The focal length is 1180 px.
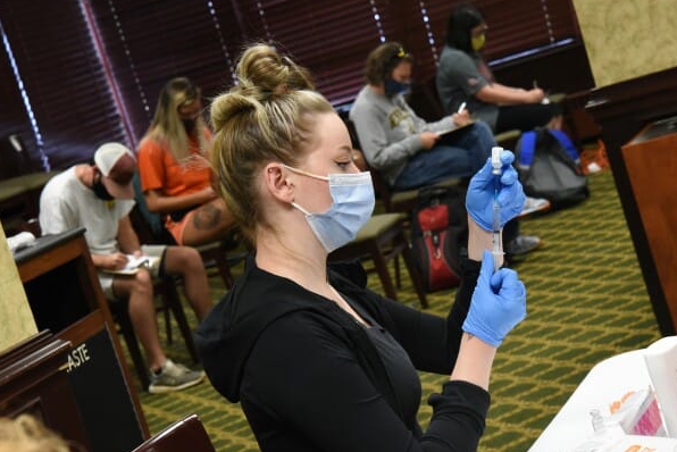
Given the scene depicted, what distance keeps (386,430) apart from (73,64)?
841 cm

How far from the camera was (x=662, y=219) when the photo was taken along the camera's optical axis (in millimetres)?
3751

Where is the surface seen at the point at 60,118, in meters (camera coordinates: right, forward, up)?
(-2.23, 9.50, 0.86)

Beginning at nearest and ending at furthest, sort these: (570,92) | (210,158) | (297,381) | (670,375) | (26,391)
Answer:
(670,375), (297,381), (210,158), (26,391), (570,92)

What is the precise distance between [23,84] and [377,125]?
401 centimetres

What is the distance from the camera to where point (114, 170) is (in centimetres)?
554

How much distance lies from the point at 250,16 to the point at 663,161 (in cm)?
662

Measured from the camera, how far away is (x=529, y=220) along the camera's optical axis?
24.0 ft

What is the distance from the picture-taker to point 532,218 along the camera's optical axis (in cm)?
734

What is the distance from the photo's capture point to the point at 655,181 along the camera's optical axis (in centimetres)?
372

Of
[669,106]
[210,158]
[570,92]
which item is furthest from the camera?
[570,92]

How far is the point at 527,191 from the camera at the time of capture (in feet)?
24.3

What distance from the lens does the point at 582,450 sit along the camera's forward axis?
1.73m

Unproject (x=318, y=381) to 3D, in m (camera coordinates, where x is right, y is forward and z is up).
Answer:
(-0.03, 1.76, -0.23)

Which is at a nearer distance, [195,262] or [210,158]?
[210,158]

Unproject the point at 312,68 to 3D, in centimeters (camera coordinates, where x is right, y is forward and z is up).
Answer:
(-21, 995, 132)

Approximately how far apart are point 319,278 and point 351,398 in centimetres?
35

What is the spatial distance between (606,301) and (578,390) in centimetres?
315

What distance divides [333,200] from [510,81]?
7543 millimetres

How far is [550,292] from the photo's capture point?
554cm

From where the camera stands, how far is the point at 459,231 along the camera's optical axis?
241 inches

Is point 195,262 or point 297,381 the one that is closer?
point 297,381

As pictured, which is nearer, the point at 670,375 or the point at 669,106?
the point at 670,375
